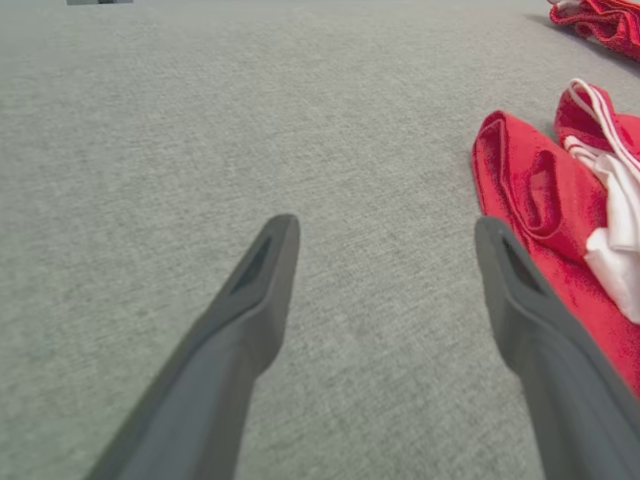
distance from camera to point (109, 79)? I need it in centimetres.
21.2 cm
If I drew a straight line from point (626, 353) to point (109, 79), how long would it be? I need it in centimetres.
22.8 cm
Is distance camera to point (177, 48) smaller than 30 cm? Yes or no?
Yes
